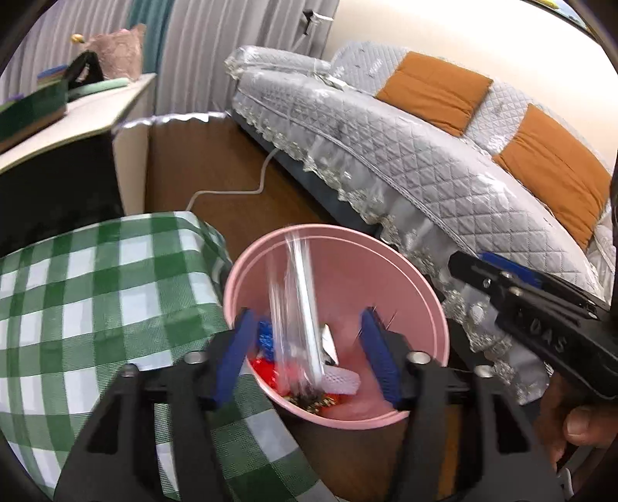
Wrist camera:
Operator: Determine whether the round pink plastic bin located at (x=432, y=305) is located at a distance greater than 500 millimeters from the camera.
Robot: No
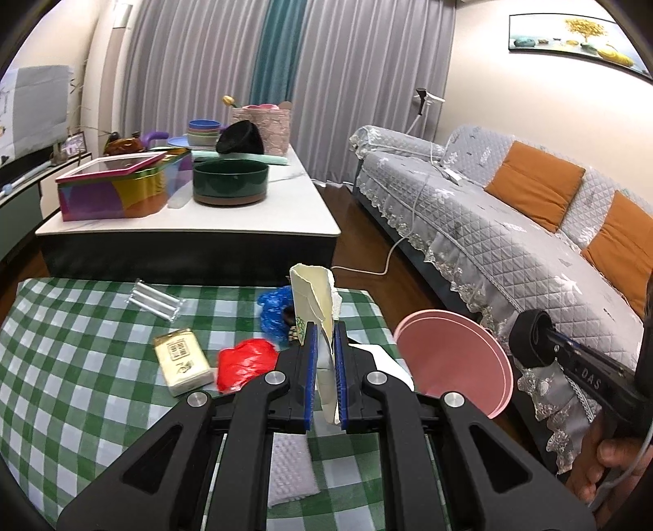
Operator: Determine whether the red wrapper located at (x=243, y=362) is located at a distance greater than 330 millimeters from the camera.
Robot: No
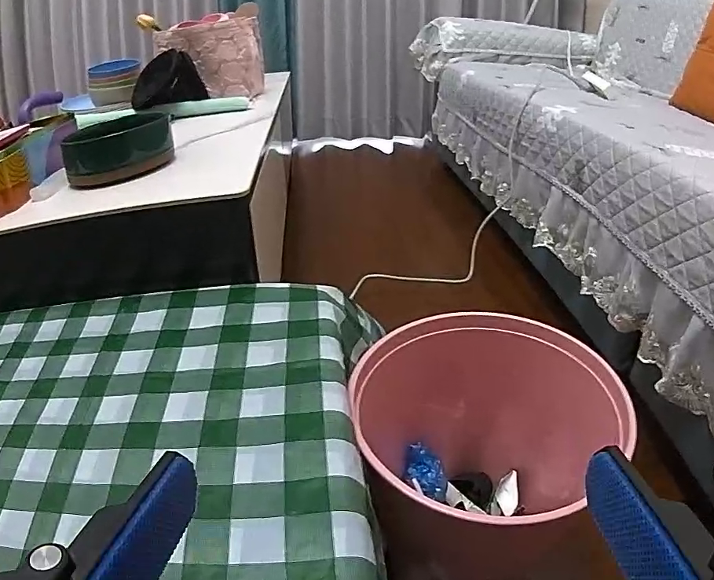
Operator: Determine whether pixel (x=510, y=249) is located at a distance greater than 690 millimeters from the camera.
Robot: Yes
